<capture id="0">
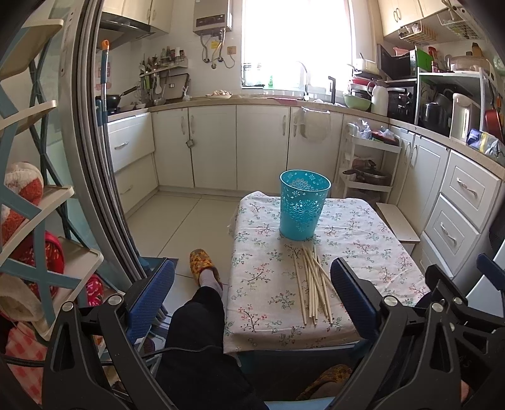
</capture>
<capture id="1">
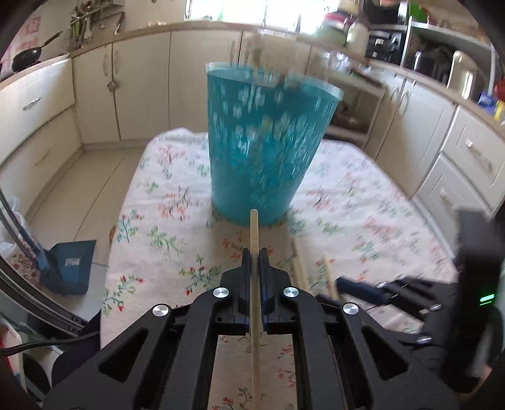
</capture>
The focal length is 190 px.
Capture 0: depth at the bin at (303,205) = 1.4 feet
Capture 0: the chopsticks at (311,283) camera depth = 1.2 feet
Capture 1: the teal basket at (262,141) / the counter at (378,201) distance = 0.9 feet
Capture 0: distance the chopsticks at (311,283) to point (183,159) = 4.5 feet
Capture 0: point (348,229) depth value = 1.8 feet
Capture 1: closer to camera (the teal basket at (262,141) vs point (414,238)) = the teal basket at (262,141)
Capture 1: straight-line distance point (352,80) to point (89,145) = 5.4 feet
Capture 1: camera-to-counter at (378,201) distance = 1.0 feet
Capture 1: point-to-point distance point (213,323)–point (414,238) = 1.1 feet
